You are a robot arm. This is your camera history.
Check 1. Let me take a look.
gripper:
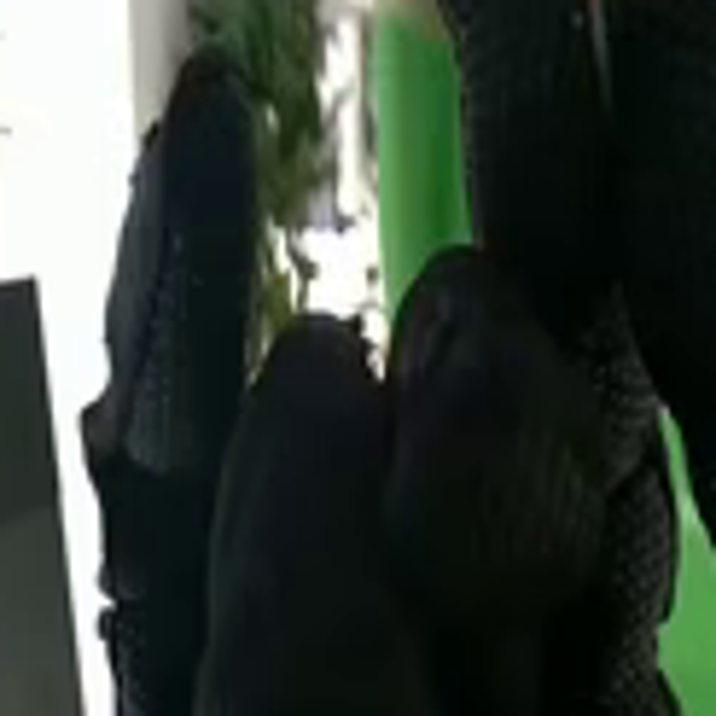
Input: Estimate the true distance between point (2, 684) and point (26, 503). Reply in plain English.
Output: 11.3 cm or so.
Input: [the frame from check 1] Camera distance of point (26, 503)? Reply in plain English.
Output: Roughly 75.8 cm.
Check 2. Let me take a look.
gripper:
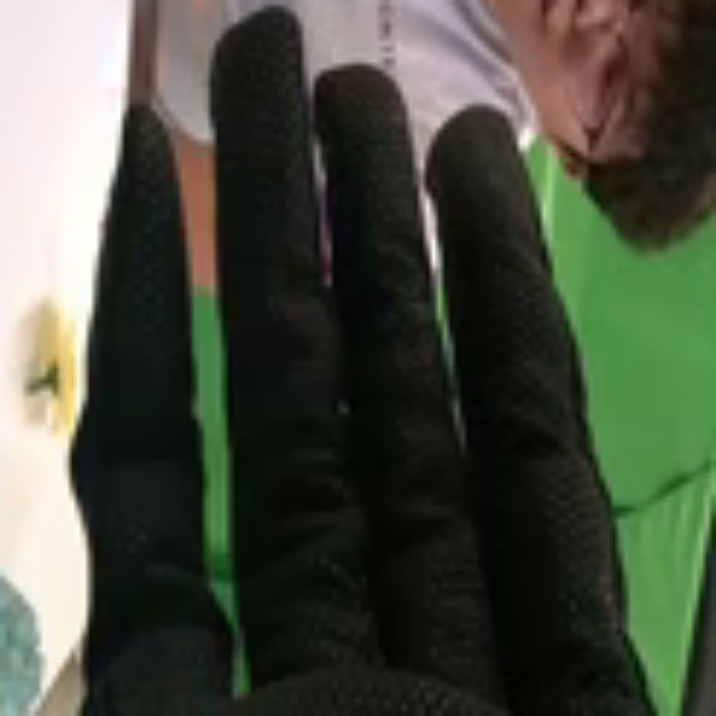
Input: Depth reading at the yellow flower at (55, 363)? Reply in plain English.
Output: The depth is 37.2 cm.
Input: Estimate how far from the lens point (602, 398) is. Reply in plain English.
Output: About 138.4 cm from the camera.
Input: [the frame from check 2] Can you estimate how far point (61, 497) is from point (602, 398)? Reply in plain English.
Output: ~120.3 cm
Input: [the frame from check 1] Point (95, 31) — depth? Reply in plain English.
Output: It's 226.6 cm away.
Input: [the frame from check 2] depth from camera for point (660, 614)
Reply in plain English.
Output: 141.3 cm, roughly.
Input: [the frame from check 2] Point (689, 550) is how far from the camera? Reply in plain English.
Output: I'd say 140.0 cm.
